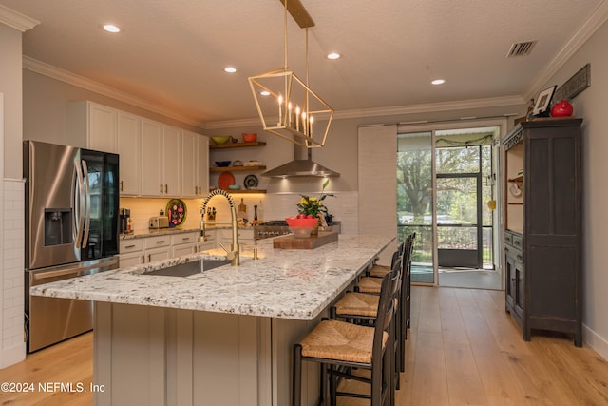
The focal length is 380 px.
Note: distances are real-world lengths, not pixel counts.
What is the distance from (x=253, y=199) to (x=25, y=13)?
3835 mm

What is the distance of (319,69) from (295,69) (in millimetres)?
247

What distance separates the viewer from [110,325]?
5.67ft

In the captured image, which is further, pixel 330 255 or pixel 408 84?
pixel 408 84

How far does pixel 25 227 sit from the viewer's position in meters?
3.07

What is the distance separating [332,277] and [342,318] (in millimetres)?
790

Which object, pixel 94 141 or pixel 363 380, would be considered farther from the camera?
pixel 94 141

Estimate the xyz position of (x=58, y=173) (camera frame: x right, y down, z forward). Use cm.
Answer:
(-212, -25, 327)

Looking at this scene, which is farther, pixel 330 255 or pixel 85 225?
pixel 85 225

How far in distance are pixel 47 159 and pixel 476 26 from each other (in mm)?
3662

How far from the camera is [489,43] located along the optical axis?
3.29 m

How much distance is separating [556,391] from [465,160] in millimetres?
5617

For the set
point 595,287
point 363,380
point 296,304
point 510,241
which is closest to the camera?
point 296,304

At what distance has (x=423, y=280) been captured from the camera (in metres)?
5.52

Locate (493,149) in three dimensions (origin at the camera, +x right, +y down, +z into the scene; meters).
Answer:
(3.49, -0.98, 6.97)

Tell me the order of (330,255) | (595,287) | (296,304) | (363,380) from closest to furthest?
(296,304), (363,380), (330,255), (595,287)

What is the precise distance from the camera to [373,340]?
62.7 inches

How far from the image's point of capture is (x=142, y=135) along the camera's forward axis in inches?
181

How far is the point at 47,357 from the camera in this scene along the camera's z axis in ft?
9.94

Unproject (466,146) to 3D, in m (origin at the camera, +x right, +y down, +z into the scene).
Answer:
(3.16, -1.09, 7.36)

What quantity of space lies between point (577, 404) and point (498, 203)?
4.46 metres

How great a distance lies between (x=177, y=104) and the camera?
5129mm

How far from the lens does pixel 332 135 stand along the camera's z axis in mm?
5777
